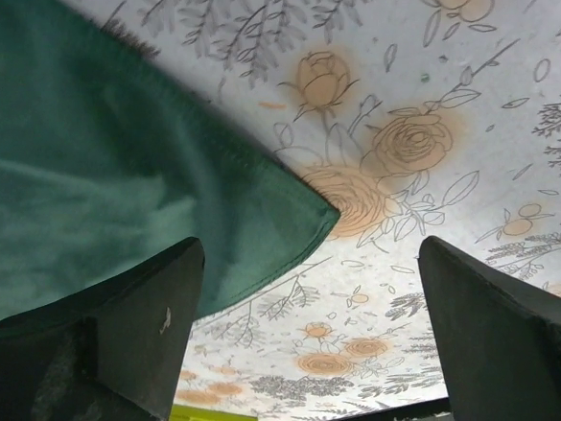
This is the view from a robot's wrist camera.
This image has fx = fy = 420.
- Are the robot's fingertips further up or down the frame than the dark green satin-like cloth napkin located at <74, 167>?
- In the frame, the robot's fingertips appear further down.
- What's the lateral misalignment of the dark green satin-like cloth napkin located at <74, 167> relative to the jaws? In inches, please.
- For the dark green satin-like cloth napkin located at <74, 167>: 3.6 in to the left.
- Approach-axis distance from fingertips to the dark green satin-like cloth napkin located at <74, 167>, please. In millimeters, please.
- Looks like 29 mm.
